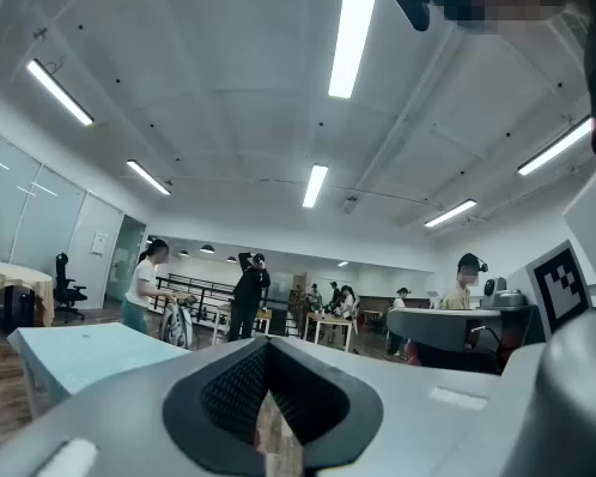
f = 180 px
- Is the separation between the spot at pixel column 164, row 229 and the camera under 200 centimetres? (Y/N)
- N.
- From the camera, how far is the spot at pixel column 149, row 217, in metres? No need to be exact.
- 3.98 metres.
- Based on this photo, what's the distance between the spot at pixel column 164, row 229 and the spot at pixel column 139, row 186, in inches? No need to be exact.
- 53 inches.
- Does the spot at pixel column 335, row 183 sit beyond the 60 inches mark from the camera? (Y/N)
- Y.
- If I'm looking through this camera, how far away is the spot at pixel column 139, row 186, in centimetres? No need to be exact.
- 343 centimetres.
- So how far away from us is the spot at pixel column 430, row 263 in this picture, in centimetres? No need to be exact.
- 466 centimetres.
